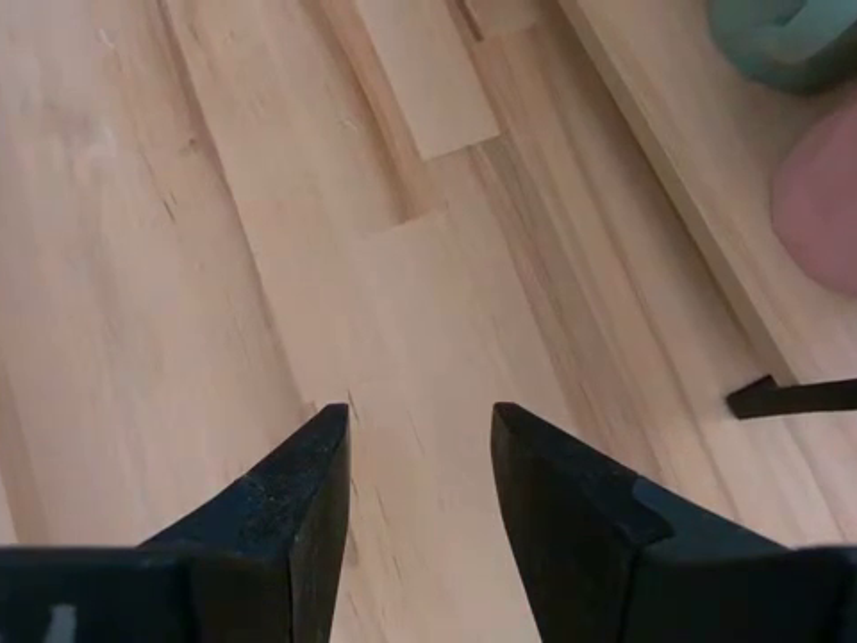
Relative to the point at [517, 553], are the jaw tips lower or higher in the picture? In the picture, the jaw tips appear higher than the point at [517, 553].
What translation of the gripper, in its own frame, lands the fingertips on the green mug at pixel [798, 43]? Go 5.1 in to the right, 3.0 in up and 4.5 in forward.
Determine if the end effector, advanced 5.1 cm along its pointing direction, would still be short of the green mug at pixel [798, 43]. Yes.
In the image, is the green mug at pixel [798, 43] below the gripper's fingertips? No.
